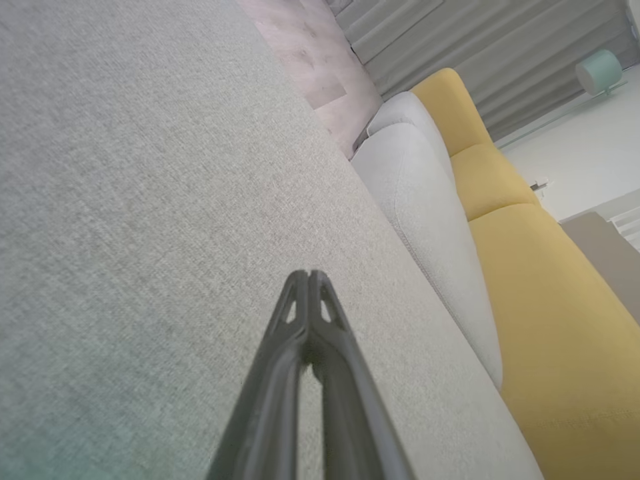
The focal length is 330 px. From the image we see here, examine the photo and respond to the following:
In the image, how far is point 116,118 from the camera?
141mm

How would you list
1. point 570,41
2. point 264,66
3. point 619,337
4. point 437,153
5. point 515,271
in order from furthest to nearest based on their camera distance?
point 570,41 → point 437,153 → point 515,271 → point 619,337 → point 264,66

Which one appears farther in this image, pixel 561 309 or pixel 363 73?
pixel 363 73

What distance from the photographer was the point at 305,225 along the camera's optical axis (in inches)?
8.91

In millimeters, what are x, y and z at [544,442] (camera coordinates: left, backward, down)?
(-509, -719, 459)

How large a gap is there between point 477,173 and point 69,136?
225.6 centimetres

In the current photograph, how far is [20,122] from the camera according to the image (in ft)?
0.358

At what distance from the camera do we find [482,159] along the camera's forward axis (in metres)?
2.254

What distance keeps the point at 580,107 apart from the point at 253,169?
11.955ft

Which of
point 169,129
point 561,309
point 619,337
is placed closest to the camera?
point 169,129

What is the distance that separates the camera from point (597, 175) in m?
1.895

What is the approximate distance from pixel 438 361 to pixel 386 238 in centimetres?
13.4

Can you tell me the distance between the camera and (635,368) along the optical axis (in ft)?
2.307

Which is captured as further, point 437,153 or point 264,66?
point 437,153

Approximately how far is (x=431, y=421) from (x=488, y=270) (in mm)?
1148

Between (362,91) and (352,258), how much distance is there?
2751 mm

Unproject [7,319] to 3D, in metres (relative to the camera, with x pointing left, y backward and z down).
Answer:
(0.090, -0.086, 0.023)

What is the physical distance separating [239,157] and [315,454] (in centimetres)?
16.7

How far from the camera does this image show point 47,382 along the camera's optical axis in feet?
0.287

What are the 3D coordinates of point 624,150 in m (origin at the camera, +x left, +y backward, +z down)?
(-1.779, -1.930, -0.526)

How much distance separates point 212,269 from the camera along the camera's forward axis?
0.148 meters

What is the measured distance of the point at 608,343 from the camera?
77.7cm
